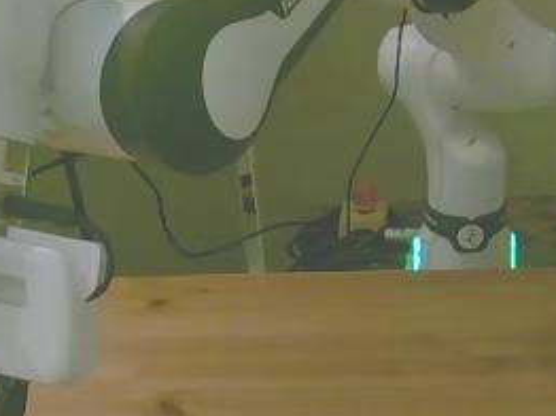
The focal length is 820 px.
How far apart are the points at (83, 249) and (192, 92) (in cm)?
10.2
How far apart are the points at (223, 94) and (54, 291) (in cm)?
13.9
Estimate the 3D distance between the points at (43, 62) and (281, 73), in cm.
13.7
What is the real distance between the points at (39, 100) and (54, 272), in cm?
11.8
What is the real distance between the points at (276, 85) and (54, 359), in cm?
21.0
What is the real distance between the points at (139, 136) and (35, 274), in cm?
9.4
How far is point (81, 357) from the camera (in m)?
0.448
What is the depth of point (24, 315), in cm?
43.7
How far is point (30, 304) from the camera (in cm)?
43.6
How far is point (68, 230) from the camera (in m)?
0.444
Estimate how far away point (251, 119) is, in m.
0.473
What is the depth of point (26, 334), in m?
0.437
